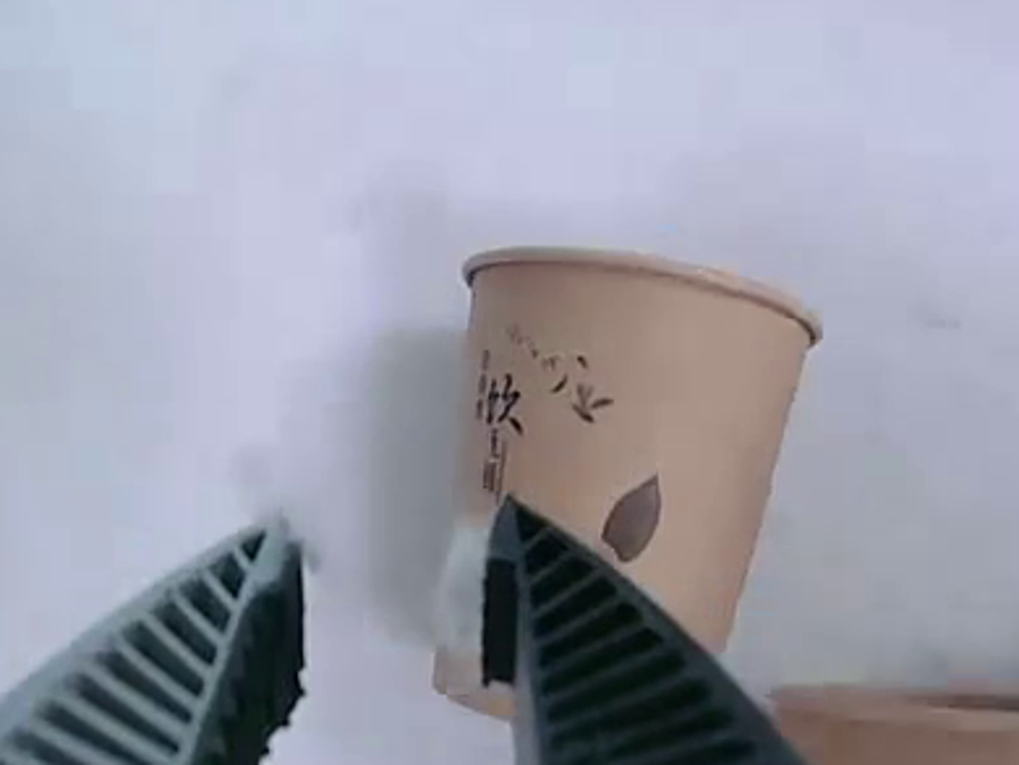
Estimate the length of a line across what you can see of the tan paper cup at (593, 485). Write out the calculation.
Real span ≈ 5.6 cm
Endpoints: (459, 474), (764, 499)
Apparent span = sqrt((764 - 459)^2 + (499 - 474)^2) = 306 px
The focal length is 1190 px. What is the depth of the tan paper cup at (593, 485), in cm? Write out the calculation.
Depth = focal length * real span / apparent span = 1190 * 5.6 / 306 = 21.8 cm
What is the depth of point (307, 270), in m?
0.291
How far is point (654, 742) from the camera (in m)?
0.097
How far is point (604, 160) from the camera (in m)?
0.290
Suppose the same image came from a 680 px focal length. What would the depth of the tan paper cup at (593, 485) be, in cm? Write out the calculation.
Depth = focal length * real span / apparent span = 680 * 5.6 / 306 = 12.4 cm
